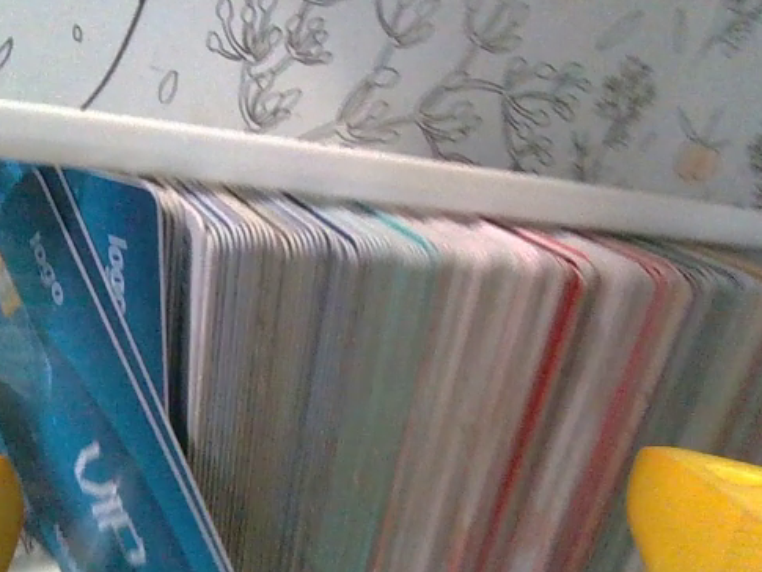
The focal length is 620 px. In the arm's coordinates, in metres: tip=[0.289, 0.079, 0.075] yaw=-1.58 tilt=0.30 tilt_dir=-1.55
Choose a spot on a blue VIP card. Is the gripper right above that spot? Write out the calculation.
Blue VIP card: pixel (118, 514)
Spot straight below the gripper: (310, 447)
Error right in the picture ≈ -0.031 m
Error up in the picture ≈ -0.006 m
Picture right, in the arm's axes = (cos(yaw), sin(yaw)) = (cos(-1.58), sin(-1.58)) = (-0.009, -1.000)
Picture up, in the arm's axes = (-sin(yaw), cos(yaw)) = (1.000, -0.009)
Move = error right * picture right + error up * picture up = -0.031 * (-0.009, -1.000) + (-0.006) * (1.000, -0.009) = (-0.006, 0.031) m
Goal = tip + move = (0.289, 0.079) + (-0.006, 0.031) = (0.283, 0.110) m
Length of the move = sqrt((-0.006)^2 + 0.031^2) = 0.032 m
Lined up (within 0.02 m)? 0.032 >= 0.02, so no
